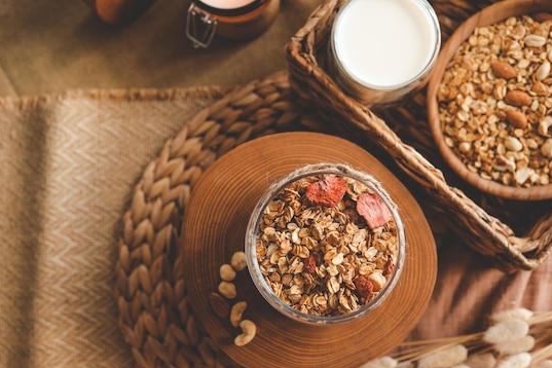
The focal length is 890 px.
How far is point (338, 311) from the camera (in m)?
0.640
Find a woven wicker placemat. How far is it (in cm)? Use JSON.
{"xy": [158, 240], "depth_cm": 78.8}
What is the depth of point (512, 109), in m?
0.748
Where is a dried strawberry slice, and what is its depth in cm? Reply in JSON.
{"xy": [327, 191], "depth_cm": 63.5}
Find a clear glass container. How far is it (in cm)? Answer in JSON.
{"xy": [325, 244], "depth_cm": 63.7}
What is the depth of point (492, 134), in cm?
75.1
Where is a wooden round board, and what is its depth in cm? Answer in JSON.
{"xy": [276, 329], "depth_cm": 69.5}
